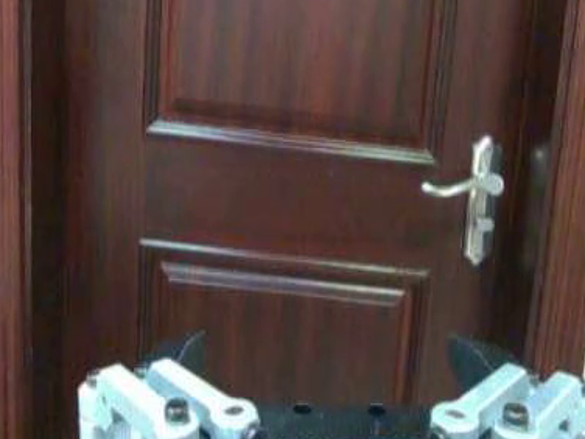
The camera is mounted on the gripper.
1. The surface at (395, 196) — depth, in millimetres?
751
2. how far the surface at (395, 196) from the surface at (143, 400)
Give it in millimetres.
640
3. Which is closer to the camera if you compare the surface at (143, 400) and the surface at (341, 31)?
surface at (143, 400)
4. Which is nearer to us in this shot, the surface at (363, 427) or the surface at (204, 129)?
surface at (363, 427)
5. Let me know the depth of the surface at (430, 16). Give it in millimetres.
711
